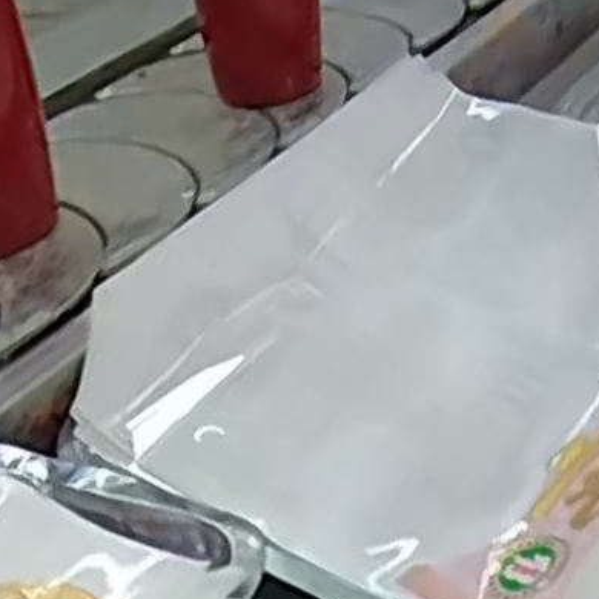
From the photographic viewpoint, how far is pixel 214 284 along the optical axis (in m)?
0.609

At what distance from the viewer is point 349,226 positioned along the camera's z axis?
0.650m

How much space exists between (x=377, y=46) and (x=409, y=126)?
0.129 metres

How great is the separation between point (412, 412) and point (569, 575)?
0.453 ft

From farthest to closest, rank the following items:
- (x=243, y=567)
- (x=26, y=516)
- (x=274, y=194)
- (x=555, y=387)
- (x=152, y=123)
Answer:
1. (x=152, y=123)
2. (x=274, y=194)
3. (x=555, y=387)
4. (x=26, y=516)
5. (x=243, y=567)

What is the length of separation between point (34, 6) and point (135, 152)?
272 millimetres

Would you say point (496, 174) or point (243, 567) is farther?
point (496, 174)

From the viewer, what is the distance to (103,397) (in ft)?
1.835

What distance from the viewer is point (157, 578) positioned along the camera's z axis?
41.2 centimetres

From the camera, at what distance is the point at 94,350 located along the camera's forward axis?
0.568 metres

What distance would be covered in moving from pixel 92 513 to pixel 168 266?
18.8 centimetres

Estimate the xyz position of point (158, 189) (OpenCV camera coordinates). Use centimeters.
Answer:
(-8.5, -6.7, 70.6)

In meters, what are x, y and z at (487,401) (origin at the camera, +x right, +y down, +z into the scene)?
(0.087, 0.047, 0.542)

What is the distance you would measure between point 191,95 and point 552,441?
40.3 centimetres

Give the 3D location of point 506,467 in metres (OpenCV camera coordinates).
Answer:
(0.090, 0.073, 0.511)

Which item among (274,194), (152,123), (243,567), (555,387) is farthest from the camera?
(152,123)

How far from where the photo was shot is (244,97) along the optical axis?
2.582ft

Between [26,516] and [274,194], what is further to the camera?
[274,194]

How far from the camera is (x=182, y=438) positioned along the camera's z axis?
0.542m

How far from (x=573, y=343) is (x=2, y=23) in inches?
13.39

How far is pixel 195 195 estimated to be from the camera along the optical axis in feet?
2.260

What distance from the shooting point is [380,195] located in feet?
2.181

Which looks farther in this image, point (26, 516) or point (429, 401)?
point (429, 401)
